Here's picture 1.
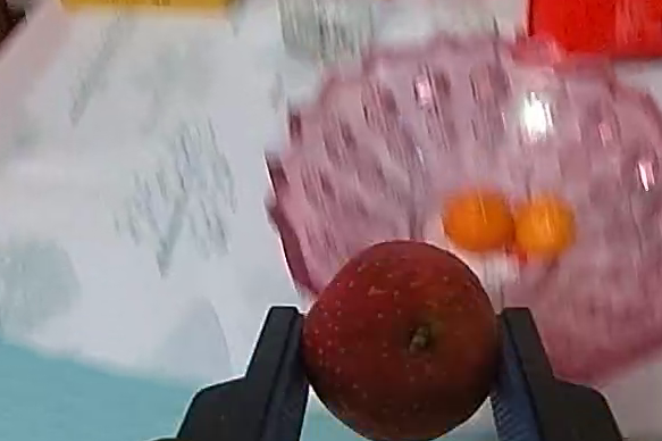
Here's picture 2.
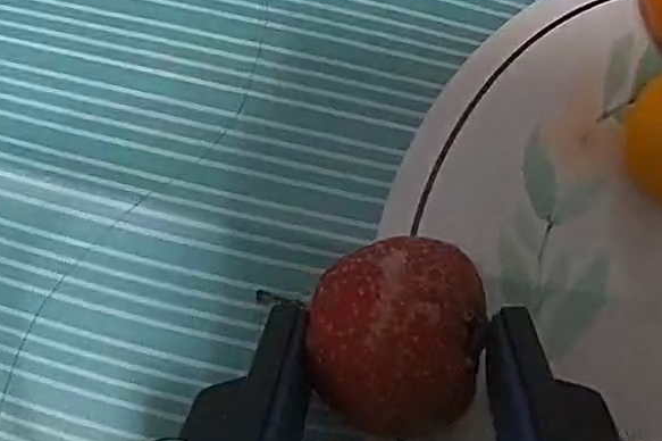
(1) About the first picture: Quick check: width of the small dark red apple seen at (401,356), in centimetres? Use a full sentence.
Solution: The small dark red apple seen at (401,356) has a width of 3.2 cm.
